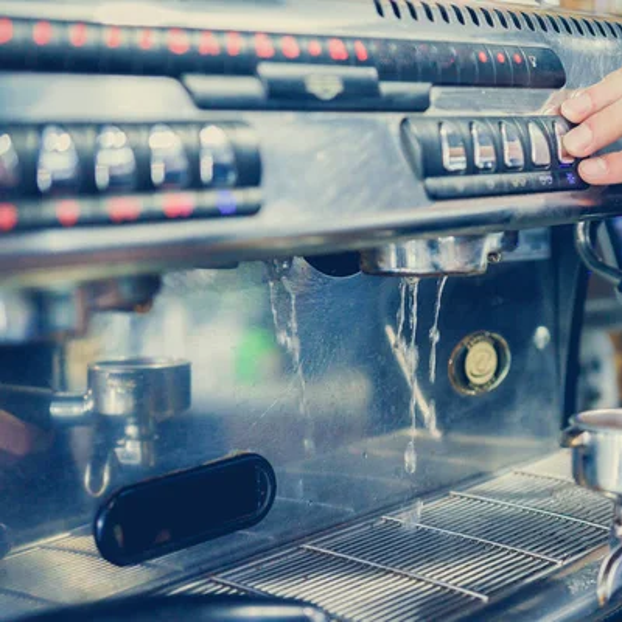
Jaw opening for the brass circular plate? ~48 mm.
